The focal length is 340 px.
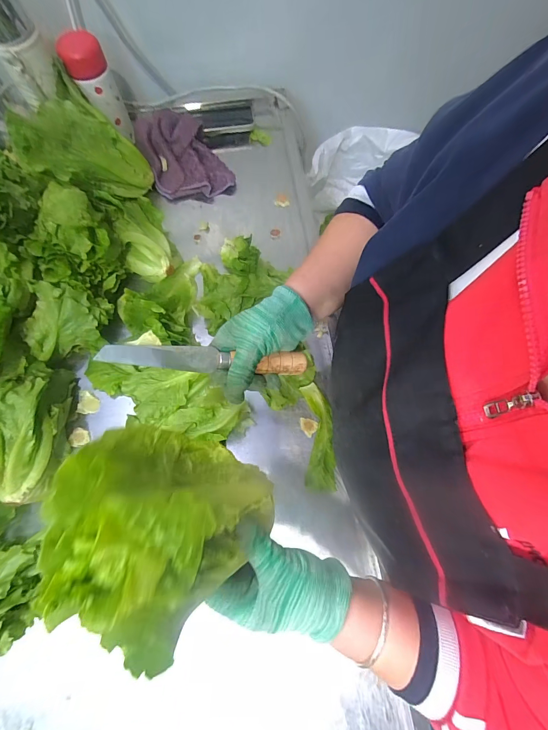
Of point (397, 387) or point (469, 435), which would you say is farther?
point (397, 387)

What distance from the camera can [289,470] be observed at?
0.460m

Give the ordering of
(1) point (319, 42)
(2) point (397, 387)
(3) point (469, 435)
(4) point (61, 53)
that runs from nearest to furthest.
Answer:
1. (3) point (469, 435)
2. (2) point (397, 387)
3. (4) point (61, 53)
4. (1) point (319, 42)

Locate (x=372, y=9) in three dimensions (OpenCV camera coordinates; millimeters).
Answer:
(210, -755, 717)

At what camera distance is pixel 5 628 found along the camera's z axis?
0.351 meters

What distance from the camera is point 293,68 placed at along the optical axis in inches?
32.95

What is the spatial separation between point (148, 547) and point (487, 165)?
0.300 meters

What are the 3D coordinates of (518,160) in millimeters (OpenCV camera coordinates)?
(138, -116, 191)

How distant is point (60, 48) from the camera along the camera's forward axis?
0.508m

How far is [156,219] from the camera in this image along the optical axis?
0.579 metres

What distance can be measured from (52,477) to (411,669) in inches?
17.71

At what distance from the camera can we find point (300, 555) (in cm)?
26.7

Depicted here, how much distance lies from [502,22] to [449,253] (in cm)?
109.2

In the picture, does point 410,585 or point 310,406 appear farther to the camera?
point 310,406

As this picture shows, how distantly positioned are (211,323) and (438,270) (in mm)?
337

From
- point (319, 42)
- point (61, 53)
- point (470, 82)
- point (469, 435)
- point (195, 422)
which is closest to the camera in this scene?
point (469, 435)

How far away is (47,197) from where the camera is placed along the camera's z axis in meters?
0.483

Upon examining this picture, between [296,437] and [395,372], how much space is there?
252 millimetres

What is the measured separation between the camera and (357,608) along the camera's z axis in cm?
27.3

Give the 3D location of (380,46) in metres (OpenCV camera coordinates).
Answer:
(0.261, -0.784, 0.829)

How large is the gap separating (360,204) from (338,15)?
635 millimetres

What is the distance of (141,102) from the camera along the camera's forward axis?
2.304ft

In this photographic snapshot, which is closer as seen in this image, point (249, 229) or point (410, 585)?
point (410, 585)
